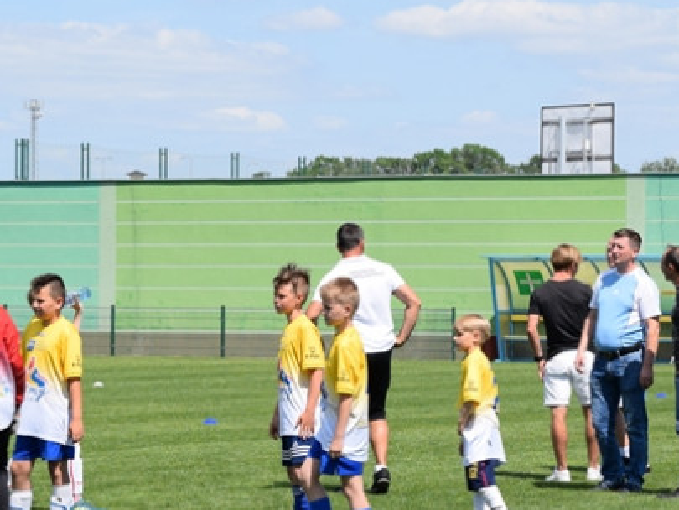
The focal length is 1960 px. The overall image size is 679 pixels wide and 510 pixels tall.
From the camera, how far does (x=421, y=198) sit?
5061 centimetres

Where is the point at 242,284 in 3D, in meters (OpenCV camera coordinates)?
(-2.54, 0.77, 51.72)

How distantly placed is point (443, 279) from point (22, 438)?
37937 millimetres

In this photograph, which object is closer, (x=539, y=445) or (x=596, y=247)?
(x=539, y=445)

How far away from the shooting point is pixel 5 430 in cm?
1174

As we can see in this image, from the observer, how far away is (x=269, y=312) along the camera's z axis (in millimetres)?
51095

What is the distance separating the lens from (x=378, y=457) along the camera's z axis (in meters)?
15.4

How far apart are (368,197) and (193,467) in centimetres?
3343

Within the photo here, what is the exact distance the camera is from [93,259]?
53.0 metres

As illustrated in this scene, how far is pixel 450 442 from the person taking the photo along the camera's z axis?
2054 cm

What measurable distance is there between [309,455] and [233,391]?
61.7 ft

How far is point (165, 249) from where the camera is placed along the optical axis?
173ft

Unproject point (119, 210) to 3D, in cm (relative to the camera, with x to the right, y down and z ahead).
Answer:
(-587, -120, 5309)

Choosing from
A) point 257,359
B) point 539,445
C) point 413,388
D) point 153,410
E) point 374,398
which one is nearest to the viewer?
point 374,398

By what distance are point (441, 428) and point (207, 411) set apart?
4.28 m

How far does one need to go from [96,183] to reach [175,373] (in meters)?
17.0

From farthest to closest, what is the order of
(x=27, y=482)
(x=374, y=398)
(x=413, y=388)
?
(x=413, y=388) > (x=374, y=398) > (x=27, y=482)

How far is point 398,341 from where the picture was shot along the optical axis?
1453cm

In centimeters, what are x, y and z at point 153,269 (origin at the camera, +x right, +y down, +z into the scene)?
(-494, 37, 5265)

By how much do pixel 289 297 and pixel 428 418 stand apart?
1249cm

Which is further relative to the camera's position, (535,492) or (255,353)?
(255,353)

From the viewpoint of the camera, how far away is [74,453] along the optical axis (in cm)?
1319

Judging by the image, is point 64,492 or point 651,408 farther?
point 651,408
